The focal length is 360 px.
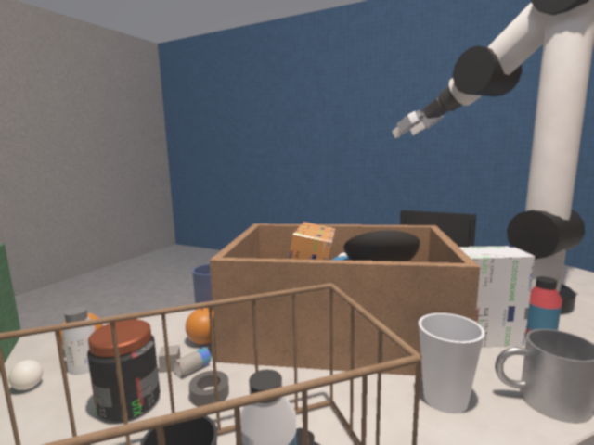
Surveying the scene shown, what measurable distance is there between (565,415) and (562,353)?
0.279ft

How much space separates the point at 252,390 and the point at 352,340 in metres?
0.129

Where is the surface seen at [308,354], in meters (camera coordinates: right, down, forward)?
(0.018, 0.200, 0.548)

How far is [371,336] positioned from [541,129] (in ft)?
1.710

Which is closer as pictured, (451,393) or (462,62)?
(451,393)

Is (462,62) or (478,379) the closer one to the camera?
(478,379)

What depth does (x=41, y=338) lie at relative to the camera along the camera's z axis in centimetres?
65.9

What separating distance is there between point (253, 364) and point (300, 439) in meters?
0.169

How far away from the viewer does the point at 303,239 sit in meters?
0.560

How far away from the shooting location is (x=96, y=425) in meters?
0.448

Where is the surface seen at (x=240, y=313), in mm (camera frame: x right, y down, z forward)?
(-85, 139, 551)

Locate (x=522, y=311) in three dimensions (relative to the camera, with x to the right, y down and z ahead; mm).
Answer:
(367, 146, 591)

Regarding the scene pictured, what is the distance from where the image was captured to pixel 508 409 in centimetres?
46.1

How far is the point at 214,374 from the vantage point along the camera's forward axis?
0.411 meters

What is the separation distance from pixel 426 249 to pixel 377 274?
27.4 centimetres

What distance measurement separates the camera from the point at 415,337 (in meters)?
0.519

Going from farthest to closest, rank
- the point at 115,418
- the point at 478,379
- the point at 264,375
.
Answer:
the point at 478,379 → the point at 115,418 → the point at 264,375

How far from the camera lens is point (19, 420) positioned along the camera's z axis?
0.459m

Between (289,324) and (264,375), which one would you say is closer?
(264,375)

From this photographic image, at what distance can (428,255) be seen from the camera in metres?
0.738

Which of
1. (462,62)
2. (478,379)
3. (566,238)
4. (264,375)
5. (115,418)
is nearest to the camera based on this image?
(264,375)

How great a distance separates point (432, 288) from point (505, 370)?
0.600ft

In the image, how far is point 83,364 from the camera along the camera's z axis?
1.801 feet
